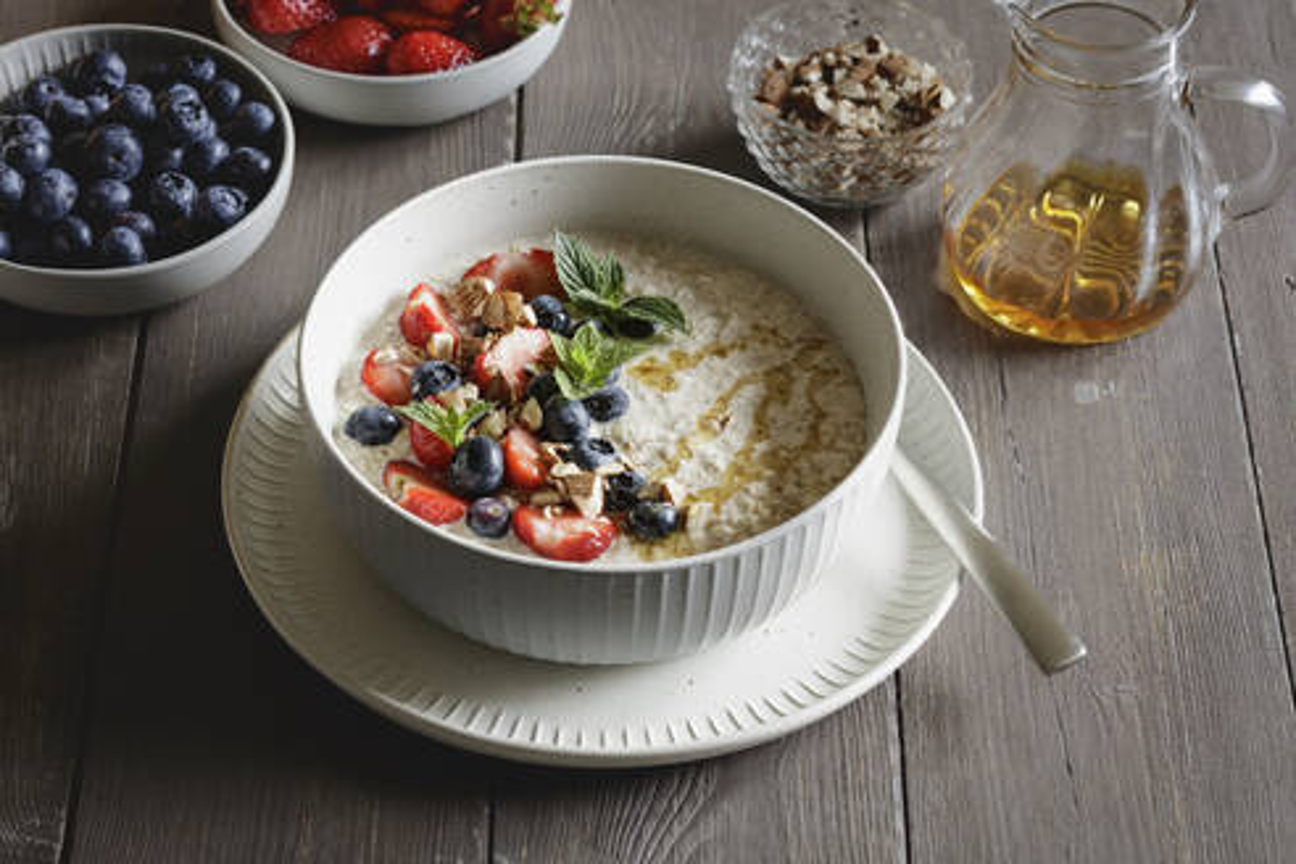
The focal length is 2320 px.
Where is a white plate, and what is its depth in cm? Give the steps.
Location: (586, 696)
Opposite edges: (254, 596), (933, 628)
Span in pixels = √((933 − 254)² + (628 − 596)²) = 680 px
Actual span ≈ 17.9 cm
Depth = focal length × actual span / span in pixels = 2320 × 17.9 / 680 = 61.1 cm
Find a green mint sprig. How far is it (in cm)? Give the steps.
Location: (607, 288)
Opposite edges: (554, 254), (686, 330)
Span in pixels = √((686 − 554)² + (330 − 254)²) = 152 px
Actual span ≈ 4.3 cm
Depth = focal length × actual span / span in pixels = 2320 × 4.3 / 152 = 65.6 cm
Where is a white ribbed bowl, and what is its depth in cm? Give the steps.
Location: (599, 588)
Opposite edges: (325, 488), (899, 325)
Span in pixels = √((899 − 325)² + (488 − 325)²) = 597 px
Actual span ≈ 15.8 cm
Depth = focal length × actual span / span in pixels = 2320 × 15.8 / 597 = 61.4 cm
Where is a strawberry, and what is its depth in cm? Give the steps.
Location: (343, 46)
Opposite edges: (288, 48), (391, 40)
Span in pixels = √((391 − 288)² + (48 − 40)²) = 103 px
Actual span ≈ 3.4 cm
Depth = focal length × actual span / span in pixels = 2320 × 3.4 / 103 = 76.6 cm
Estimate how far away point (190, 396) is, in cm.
69.5
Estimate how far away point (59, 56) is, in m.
0.749
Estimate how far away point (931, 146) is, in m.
0.733
